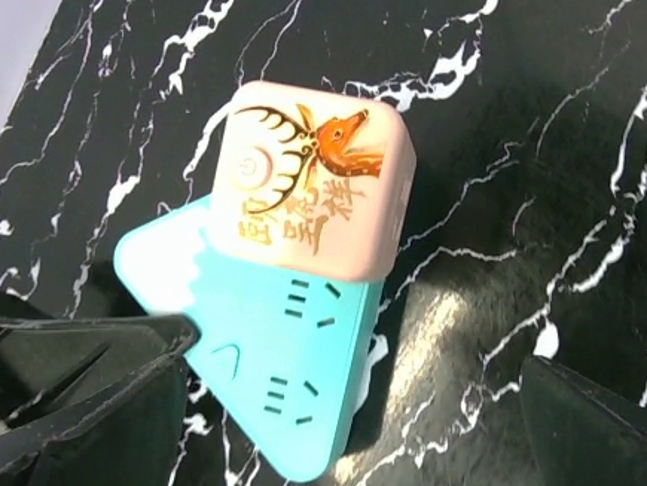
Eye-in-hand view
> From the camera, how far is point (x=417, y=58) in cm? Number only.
26.6
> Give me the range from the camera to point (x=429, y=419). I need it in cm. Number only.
24.6
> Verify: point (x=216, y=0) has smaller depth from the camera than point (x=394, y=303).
no
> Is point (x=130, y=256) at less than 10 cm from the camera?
no
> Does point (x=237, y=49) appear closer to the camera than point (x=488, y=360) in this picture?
no
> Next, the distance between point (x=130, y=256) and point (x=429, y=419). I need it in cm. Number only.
14.8
